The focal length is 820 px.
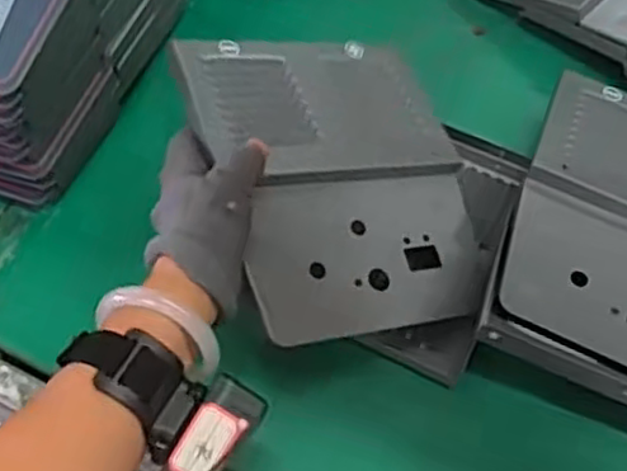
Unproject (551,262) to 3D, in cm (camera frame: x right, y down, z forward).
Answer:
(14.6, 1.6, 50.6)

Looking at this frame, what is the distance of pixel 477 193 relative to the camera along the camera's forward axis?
1.928 ft

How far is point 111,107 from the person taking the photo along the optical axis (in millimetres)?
605

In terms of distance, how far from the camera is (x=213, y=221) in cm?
44.2

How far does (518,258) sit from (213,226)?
192 millimetres

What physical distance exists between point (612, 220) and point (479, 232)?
0.295 feet

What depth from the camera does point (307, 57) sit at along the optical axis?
0.57 metres

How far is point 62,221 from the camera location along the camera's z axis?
58.4 centimetres

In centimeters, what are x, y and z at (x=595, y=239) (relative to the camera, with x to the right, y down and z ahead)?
(17.6, 0.2, 51.4)

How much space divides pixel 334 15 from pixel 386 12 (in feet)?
0.15

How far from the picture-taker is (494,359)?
0.51 metres

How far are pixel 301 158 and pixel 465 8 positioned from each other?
263mm

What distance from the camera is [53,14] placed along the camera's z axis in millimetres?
494

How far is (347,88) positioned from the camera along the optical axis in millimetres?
557

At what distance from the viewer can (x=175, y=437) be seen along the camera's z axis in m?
0.42

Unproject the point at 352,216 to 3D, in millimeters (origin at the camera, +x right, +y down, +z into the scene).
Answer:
(25, -13, 524)
